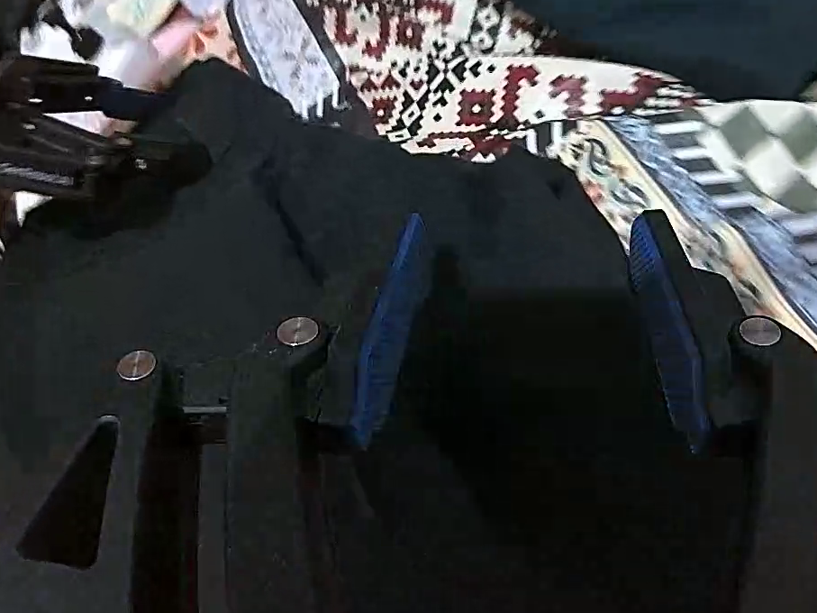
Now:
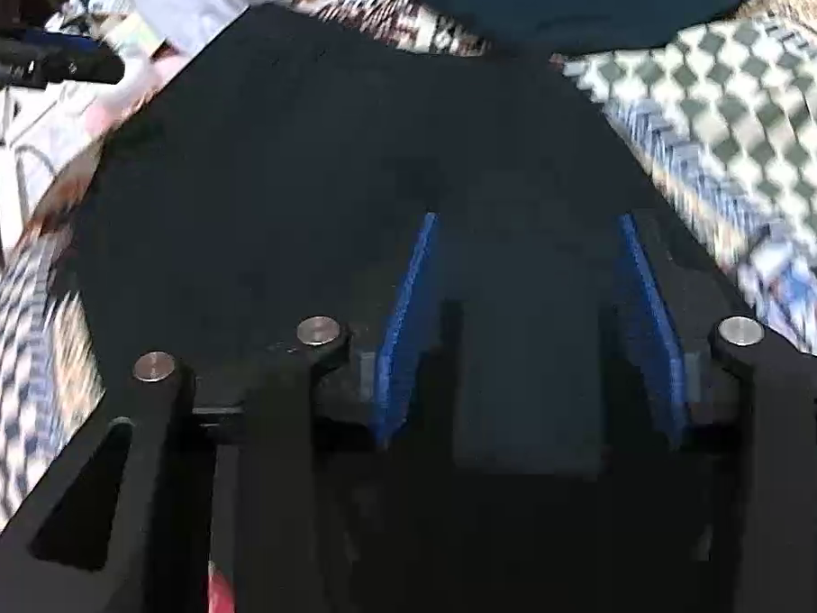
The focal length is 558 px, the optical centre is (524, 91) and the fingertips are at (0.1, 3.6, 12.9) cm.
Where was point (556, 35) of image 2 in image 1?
[648, 30]
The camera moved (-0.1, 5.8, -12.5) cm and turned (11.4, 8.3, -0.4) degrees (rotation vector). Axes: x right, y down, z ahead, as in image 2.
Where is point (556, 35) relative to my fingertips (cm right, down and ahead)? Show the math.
In image 1: (648, 30)
Lens distortion: small
With the camera's turn undone = (648, 30) rotated by (-11.4, -8.3, 0.4) degrees = (565, 142)
Disparity in y = 142 - 35 = 107 px
Pixels from centre = 142 - 91 = 51 px
Depth = (focal length * move down - pixels from centre * move ahead) / disparity = (558 * 5.8 - 51 * (-12.5)) / 107 = (3236.4 - (-637.5)) / 107 = 3873.9 / 107 = 36.2 cm
Right of the camera = (x - centre x) * depth / focal length = (556 - 524) * 36.2 / 558 = 2.1 cm
Down from the camera = (y - centre y) * depth / focal length = (35 - 91) * 36.2 / 558 = -3.6 cm
Offset = (right, down, depth) - fingertips = (2.1, -3.6, 36.2) - (0.1, 3.6, 12.9) = (2.0, -7.2, 23.3) cm
If I closed now, would that point be between the fingertips? no
